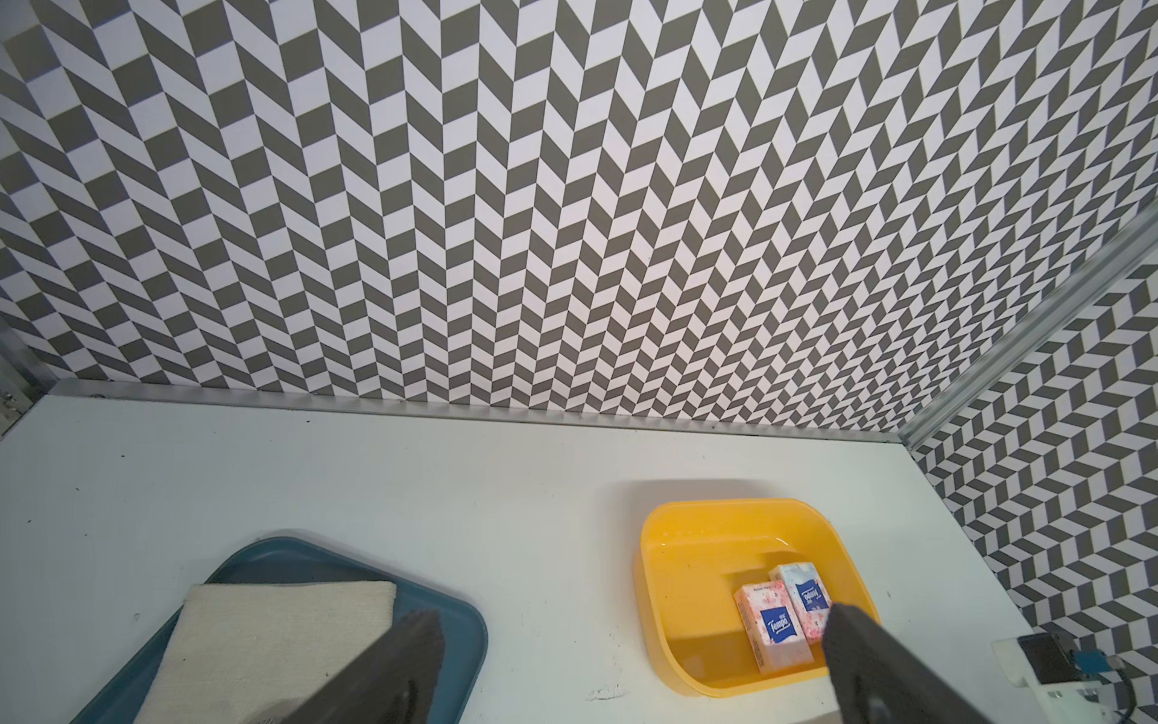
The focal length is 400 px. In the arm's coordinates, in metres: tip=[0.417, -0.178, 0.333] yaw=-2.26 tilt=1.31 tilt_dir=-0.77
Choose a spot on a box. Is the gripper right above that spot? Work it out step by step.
Box: at (739, 506)
Spot straight below the gripper: below the picture
Offset right in the picture ≈ 0.237 m
Offset up in the picture ≈ 0.207 m
Picture right, in the arm's axes = (cos(yaw), sin(yaw)) = (cos(-2.26), sin(-2.26)) = (-0.636, -0.772)
Picture up, in the arm's axes = (-sin(yaw), cos(yaw)) = (0.772, -0.636)
Move = offset right × picture right + offset up × picture up = 0.237 × (-0.636, -0.772) + 0.207 × (0.772, -0.636) = (0.009, -0.315) m
New position = tip + move = (0.417, -0.178) + (0.009, -0.315) = (0.426, -0.493) m
Distance to move = √(0.009² + (-0.315)²) = 0.315 m
Lined up (within 0.02 m)? 0.315 ≥ 0.02, so no
